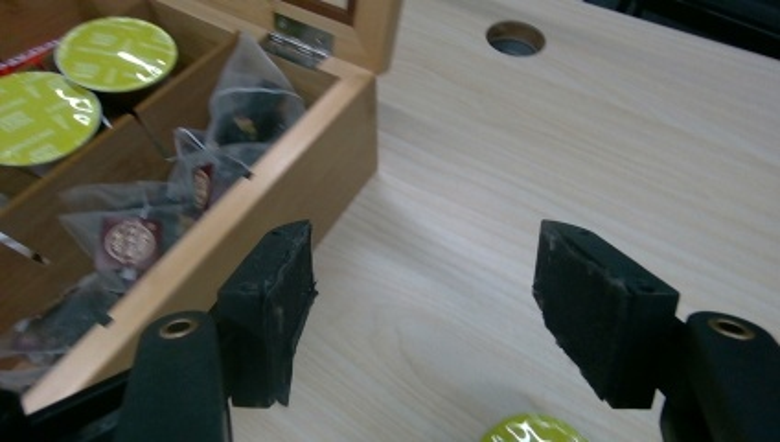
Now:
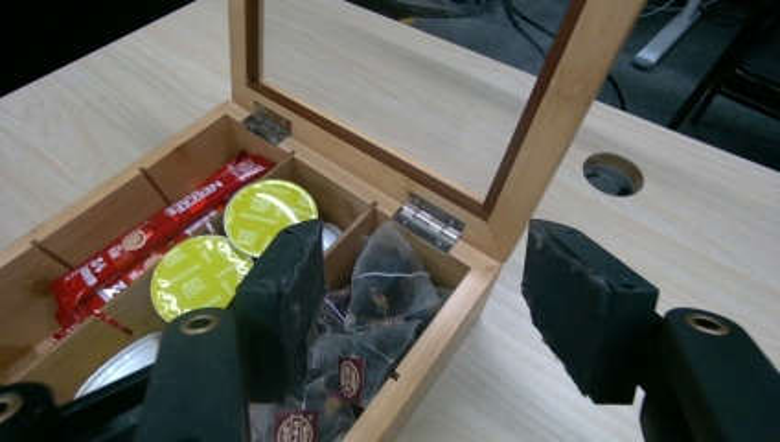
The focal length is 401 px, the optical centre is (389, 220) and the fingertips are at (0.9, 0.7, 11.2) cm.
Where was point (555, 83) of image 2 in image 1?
out of view
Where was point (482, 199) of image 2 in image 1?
[345, 4]
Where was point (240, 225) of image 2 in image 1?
[77, 59]
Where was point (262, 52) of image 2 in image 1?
out of view
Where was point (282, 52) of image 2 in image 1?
out of view
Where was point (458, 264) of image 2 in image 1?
[327, 75]
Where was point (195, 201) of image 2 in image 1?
[31, 56]
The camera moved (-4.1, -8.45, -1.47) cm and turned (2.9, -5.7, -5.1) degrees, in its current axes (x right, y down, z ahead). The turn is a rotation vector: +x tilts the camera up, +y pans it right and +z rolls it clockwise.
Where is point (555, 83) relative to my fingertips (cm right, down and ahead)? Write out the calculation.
Match in image 1: out of view, so can't triangulate
Depth ≈ 16.4 cm
Right of the camera = (x - centre x) * depth / focal length = (555 - 389) * 16.4 / 401 = 6.8 cm
Down from the camera = (y - centre y) * depth / focal length = (83 - 220) * 16.4 / 401 = -5.6 cm
Offset = (right, down, depth) - fingertips = (6.8, -5.6, 16.4) - (0.9, 0.7, 11.2) = (5.9, -6.3, 5.2) cm
Between the fingers? no
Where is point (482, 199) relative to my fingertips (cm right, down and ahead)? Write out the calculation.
Match in image 1: (345, 4)
Lens distortion: small
Without the rotation = (345, 4) rotated by (-2.9, 5.7, 5.1) degrees = (404, 29)
Parallax in y = 29 - 199 = -170 px
Pixels from centre = 29 - 220 = -191 px
Depth = (focal length * move down - pixels from centre * move ahead) / parallax = (401 * (-8.45) - (-191) * (-1.47)) / (-170) = (-3388.45 - 280.77) / (-170) = -3669.22 / (-170) = 21.6 cm
Right of the camera = (x - centre x) * depth / focal length = (482 - 389) * 21.6 / 401 = 5.0 cm
Down from the camera = (y - centre y) * depth / focal length = (199 - 220) * 21.6 / 401 = -1.1 cm
Offset = (right, down, depth) - fingertips = (5.0, -1.1, 21.6) - (0.9, 0.7, 11.2) = (4.1, -1.8, 10.4) cm
Between the fingers? no
